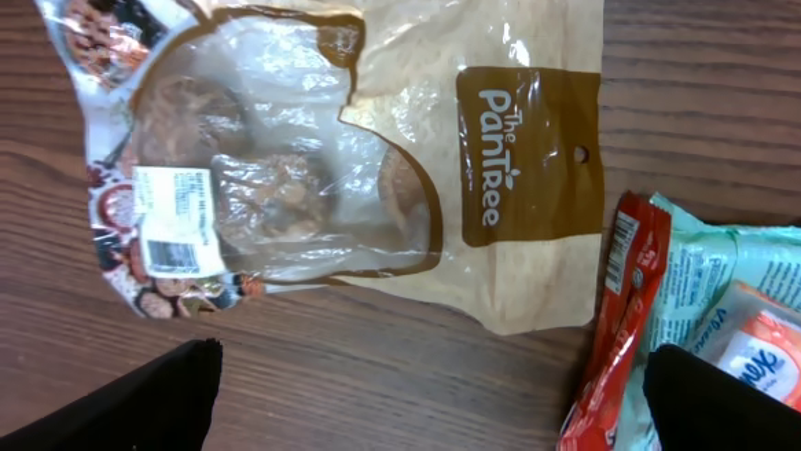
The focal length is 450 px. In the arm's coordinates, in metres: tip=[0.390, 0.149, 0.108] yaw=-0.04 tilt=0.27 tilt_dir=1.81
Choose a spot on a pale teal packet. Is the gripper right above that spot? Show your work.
Pale teal packet: pixel (792, 260)
Going straight down, the gripper lands at: (452, 253)
Error right in the picture ≈ 0.125 m
Error up in the picture ≈ 0.002 m
Picture right, in the arm's axes = (cos(yaw), sin(yaw)) = (cos(-0.04), sin(-0.04)) = (0.999, -0.040)
Picture up, in the arm's axes = (-sin(yaw), cos(yaw)) = (0.040, 0.999)
Move = error right × picture right + error up × picture up = 0.125 × (0.999, -0.040) + 0.002 × (0.040, 0.999) = (0.125, -0.003) m
Target = tip + move = (0.390, 0.149) + (0.125, -0.003) = (0.515, 0.146) m
Distance to move = √(0.125² + (-0.003)²) = 0.125 m
Lined up (within 0.02 m)? 0.125 ≥ 0.02, so no
